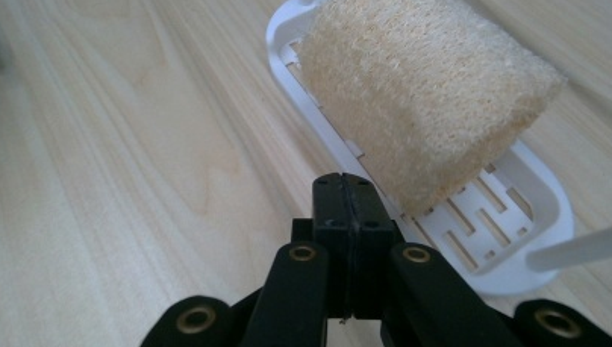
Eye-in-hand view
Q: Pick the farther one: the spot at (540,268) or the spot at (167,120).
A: the spot at (167,120)
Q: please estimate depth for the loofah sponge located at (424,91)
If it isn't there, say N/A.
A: approx. 0.101 metres
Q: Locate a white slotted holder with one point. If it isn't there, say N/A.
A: (532,193)
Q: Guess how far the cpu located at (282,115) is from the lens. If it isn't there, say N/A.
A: N/A
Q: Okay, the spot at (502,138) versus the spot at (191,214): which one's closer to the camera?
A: the spot at (502,138)
